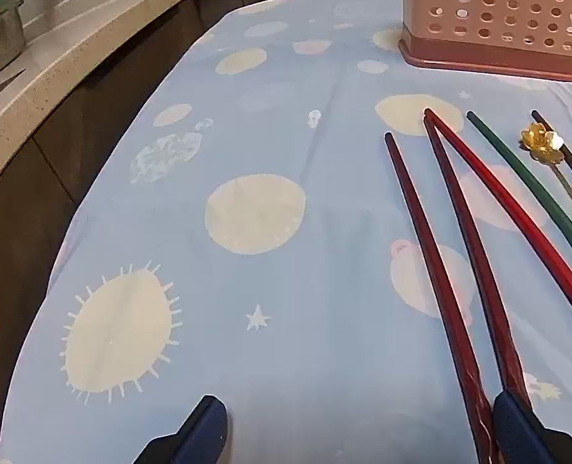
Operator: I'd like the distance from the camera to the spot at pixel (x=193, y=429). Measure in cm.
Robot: 9.4 cm, roughly.
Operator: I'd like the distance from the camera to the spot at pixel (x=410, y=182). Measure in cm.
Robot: 17.8 cm, roughly.
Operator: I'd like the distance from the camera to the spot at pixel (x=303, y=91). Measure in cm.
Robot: 25.7 cm, roughly.
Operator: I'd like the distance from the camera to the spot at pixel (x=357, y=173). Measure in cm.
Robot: 18.9 cm, roughly.
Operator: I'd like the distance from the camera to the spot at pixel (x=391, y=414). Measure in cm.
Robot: 11.0 cm, roughly.
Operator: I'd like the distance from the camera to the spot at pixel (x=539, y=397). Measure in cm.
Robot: 10.1 cm, roughly.
